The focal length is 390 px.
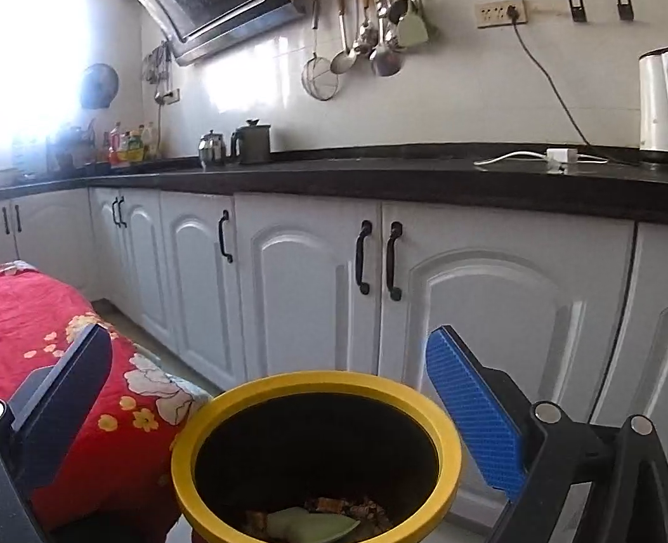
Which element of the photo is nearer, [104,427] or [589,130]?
[104,427]

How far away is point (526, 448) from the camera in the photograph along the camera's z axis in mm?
76

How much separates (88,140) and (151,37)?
2.679 ft

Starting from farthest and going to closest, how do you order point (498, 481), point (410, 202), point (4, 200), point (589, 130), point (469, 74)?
point (4, 200) → point (469, 74) → point (589, 130) → point (410, 202) → point (498, 481)

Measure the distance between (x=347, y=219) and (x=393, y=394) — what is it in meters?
0.34

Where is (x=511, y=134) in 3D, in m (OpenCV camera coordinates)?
(0.503, -0.354, 0.946)

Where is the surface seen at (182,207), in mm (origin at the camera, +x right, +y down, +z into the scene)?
(-427, -179, 1031)

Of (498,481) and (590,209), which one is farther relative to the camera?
(590,209)

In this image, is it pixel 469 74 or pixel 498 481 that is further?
pixel 469 74

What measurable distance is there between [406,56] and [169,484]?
47.81 inches

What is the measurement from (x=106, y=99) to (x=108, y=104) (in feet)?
0.14

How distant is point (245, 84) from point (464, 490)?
5.453 feet

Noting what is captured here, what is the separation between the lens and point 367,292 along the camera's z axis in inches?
26.70

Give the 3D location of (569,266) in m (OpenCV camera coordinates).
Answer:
(0.314, 0.004, 0.447)

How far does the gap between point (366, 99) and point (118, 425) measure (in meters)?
1.20

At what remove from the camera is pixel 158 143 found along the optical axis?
2.05 m

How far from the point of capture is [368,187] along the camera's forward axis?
1.994ft

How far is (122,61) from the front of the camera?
79.09 inches

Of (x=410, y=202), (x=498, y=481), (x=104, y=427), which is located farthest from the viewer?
(x=410, y=202)

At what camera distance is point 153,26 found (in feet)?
6.46

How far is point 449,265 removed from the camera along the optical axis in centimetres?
56.6

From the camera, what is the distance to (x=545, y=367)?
496 millimetres

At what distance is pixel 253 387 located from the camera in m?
0.44
